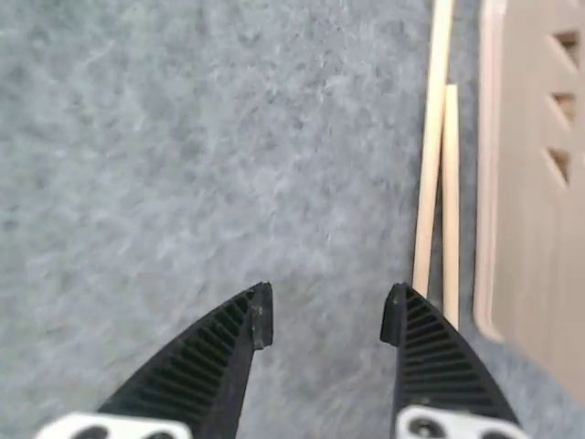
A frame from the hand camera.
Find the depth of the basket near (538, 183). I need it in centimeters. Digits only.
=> 13.3
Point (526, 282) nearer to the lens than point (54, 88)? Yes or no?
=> no
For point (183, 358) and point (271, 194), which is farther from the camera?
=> point (271, 194)
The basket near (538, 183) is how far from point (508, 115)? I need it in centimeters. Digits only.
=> 2.5
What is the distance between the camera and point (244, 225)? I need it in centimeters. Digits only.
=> 14.2
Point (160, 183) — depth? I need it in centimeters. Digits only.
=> 13.0
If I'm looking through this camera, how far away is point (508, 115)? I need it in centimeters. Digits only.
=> 14.0
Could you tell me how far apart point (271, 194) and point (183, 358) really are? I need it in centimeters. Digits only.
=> 6.3
